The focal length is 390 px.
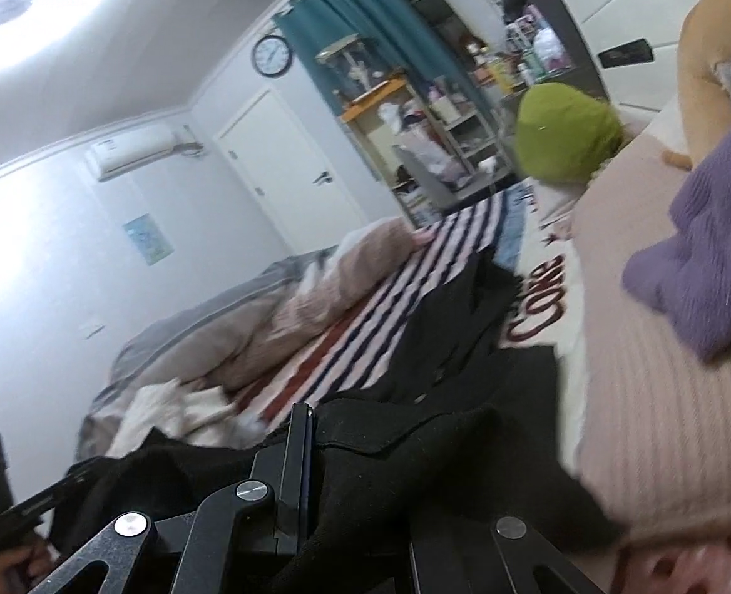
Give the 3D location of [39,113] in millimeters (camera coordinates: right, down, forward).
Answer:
(-2336, -1441, 1837)

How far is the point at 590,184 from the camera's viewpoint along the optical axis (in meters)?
0.64

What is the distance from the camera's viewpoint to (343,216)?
12.216ft

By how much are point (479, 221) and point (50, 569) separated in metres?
1.35

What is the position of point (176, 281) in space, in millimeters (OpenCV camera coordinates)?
(-1578, -142, 2958)

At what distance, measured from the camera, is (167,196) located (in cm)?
314.1

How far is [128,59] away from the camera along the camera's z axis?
2.17 meters

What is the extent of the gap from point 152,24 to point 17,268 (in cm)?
204.2

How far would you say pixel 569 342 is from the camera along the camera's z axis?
1.590 ft

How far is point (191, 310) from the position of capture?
3.253 ft

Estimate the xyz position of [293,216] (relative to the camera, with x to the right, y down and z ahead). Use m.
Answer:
(-0.743, -0.845, 3.934)

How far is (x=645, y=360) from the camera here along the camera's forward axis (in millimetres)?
259

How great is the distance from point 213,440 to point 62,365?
2233 mm

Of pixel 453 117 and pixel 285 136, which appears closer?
pixel 453 117

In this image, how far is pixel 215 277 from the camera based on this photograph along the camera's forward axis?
3.29m

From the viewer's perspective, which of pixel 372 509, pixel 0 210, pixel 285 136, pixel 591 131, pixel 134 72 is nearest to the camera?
pixel 372 509

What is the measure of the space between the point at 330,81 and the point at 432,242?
2388 mm

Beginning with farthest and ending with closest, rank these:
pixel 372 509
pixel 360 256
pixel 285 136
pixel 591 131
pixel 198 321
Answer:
pixel 285 136 → pixel 360 256 → pixel 198 321 → pixel 591 131 → pixel 372 509

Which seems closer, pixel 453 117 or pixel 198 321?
pixel 198 321

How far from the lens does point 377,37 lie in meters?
2.65

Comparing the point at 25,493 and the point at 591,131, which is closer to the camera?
the point at 591,131

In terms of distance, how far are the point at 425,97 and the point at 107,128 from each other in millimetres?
2856

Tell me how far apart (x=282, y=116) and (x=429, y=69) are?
1511 millimetres
